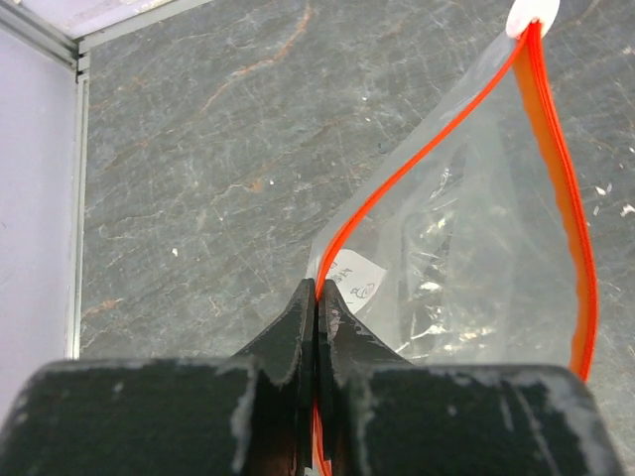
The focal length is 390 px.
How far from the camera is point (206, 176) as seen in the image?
0.458 meters

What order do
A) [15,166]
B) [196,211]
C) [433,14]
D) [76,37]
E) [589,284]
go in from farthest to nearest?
[76,37] > [15,166] > [196,211] > [433,14] > [589,284]

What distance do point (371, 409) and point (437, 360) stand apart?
13.36 inches

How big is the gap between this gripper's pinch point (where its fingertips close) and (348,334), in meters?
0.058

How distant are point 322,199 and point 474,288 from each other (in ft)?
0.560

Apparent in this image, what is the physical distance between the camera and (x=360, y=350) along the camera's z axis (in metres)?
0.083

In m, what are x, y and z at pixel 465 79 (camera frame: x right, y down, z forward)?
(0.138, -0.153, 0.373)

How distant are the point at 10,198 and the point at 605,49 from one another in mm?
692

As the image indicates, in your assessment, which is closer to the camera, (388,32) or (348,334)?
(348,334)

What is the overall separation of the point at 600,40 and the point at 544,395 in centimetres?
43.2

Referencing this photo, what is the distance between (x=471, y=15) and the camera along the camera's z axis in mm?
385

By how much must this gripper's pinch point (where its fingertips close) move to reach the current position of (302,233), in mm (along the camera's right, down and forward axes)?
(-20, -23, 258)

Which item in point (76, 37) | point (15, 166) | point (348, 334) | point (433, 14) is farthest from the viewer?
point (76, 37)

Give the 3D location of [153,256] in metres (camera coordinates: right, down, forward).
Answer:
(-0.205, 0.023, 0.465)

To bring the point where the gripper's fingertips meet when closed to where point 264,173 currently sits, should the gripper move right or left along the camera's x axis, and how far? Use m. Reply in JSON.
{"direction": "left", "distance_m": 0.064}

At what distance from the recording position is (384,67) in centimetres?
40.7

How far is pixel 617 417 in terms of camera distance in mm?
296

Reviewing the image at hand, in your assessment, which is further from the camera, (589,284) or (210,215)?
(210,215)

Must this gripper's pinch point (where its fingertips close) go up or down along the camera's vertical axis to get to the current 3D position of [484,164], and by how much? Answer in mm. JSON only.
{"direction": "up", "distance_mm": 89}

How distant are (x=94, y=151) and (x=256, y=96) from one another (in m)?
0.251

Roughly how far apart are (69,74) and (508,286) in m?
0.701

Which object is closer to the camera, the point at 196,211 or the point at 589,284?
the point at 589,284

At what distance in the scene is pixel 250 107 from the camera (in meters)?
0.454

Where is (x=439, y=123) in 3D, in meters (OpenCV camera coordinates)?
(0.113, -0.112, 0.379)

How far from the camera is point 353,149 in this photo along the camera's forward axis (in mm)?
403

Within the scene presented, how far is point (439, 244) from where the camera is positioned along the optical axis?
358 millimetres

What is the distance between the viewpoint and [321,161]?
0.413 m
